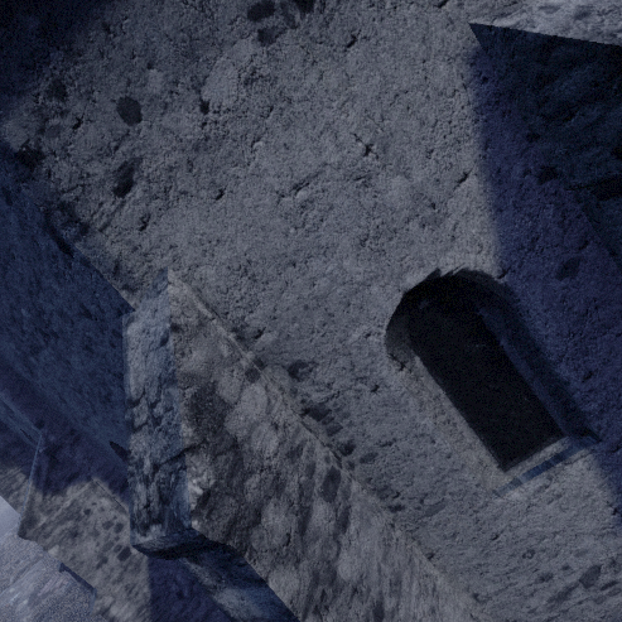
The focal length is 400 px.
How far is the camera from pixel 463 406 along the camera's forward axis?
3160 mm

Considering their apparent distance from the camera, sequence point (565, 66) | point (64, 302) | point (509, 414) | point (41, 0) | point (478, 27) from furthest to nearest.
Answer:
point (64, 302)
point (509, 414)
point (41, 0)
point (478, 27)
point (565, 66)

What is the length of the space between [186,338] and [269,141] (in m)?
1.38

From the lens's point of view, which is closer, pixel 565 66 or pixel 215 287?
pixel 565 66

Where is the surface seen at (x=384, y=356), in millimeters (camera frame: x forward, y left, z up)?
(3005, -560, -350)

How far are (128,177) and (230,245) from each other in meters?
0.79

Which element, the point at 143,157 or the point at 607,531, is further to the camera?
the point at 607,531

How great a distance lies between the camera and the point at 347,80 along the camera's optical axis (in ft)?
8.50

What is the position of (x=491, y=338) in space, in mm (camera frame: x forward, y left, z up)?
(3072, -1418, -223)

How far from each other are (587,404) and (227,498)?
2.75 metres

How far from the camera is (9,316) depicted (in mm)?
5116

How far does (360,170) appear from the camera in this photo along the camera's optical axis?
8.89ft

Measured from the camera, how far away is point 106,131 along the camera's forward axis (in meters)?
2.75

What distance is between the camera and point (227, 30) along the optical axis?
257 centimetres

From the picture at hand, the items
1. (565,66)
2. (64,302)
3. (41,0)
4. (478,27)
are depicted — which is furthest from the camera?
(64,302)

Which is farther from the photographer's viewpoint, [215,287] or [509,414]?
[509,414]

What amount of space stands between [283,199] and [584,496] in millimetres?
3418

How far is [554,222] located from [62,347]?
4.97m

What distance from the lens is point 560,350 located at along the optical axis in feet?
9.55

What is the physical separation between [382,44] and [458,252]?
4.52 ft

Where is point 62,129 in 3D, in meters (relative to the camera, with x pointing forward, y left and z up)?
(2.77, 1.59, 1.16)

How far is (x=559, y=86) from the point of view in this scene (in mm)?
2293

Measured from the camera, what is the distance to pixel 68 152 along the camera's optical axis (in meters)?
2.80
